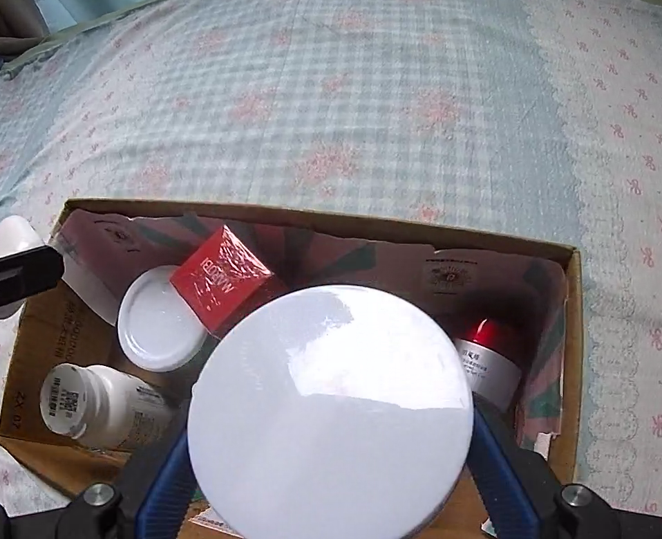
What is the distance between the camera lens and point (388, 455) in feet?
0.264

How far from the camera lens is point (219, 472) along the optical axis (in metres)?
0.086

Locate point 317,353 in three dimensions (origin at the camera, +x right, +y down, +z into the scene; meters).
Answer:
(-0.003, 0.019, 0.097)

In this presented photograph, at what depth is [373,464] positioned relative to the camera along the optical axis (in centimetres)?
8.0

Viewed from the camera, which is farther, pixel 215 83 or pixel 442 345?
pixel 215 83

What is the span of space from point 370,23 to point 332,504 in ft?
1.468

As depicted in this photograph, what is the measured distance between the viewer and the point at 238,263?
19.7cm

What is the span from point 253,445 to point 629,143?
370mm

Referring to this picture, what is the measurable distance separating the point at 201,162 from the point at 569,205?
30.9 centimetres

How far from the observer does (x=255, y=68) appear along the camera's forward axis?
0.407 m

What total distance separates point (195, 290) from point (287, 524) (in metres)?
0.138

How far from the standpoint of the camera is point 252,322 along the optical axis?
4.19 inches

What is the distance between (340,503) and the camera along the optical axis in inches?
3.04

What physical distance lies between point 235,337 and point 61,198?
16.25 inches

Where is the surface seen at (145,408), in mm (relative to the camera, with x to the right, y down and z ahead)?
(-106, 77, 215)

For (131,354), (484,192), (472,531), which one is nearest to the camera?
(472,531)

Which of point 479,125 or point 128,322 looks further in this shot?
point 479,125

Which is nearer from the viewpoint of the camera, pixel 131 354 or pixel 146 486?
pixel 146 486

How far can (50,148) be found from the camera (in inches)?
17.60

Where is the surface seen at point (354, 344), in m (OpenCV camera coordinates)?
(0.005, 0.017, 0.096)

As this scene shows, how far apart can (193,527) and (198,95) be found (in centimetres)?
39.8

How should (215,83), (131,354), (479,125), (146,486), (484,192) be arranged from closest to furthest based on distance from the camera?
(146,486)
(131,354)
(484,192)
(479,125)
(215,83)

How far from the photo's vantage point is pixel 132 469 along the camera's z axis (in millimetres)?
77
